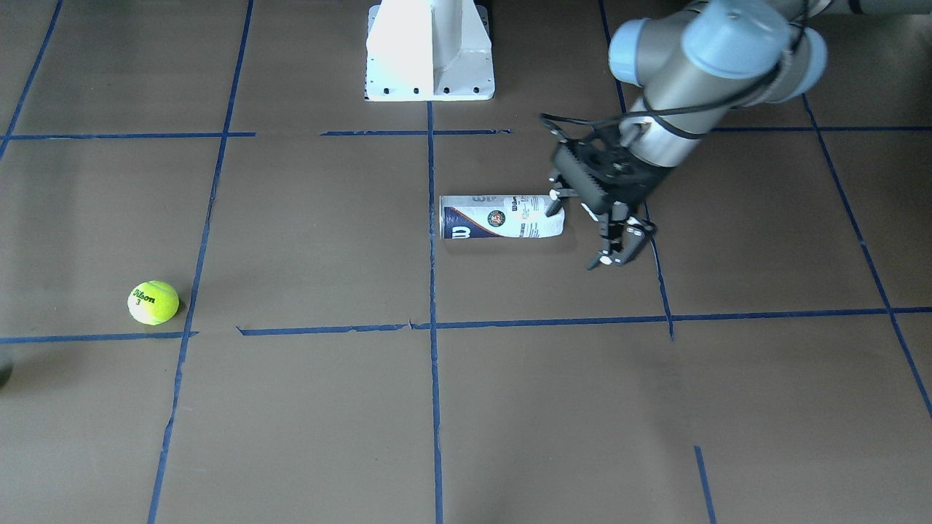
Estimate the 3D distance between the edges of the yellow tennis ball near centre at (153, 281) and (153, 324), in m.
0.069
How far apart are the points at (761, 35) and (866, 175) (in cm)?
83.0
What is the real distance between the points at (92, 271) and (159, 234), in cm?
11.7
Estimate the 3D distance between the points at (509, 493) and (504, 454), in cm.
5.4
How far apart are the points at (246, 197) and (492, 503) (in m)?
0.671
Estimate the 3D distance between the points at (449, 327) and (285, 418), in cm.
28.7
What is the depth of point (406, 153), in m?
0.973
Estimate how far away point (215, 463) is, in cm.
73.2
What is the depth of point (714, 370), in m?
0.821
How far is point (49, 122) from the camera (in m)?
0.961
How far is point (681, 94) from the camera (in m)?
0.455
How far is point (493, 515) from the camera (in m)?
0.723
